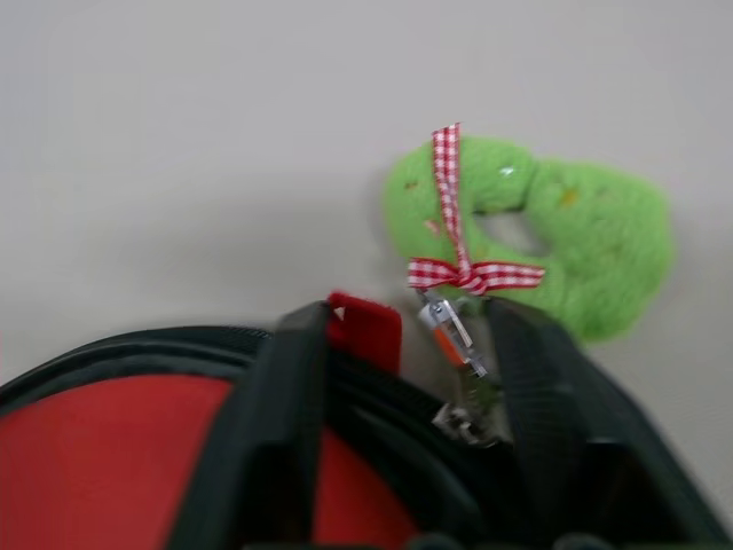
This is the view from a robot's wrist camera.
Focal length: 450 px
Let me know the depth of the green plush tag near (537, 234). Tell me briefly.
Roughly 0.118 m.

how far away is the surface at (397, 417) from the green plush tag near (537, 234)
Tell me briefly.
~0.062 m

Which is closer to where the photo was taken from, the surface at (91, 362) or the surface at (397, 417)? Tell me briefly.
The surface at (397, 417) sits closer.

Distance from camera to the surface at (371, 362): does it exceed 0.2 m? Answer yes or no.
no

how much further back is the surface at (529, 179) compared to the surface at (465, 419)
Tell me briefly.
The surface at (529, 179) is 0.030 m farther back.

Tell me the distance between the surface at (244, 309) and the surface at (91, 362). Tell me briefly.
approx 0.044 m

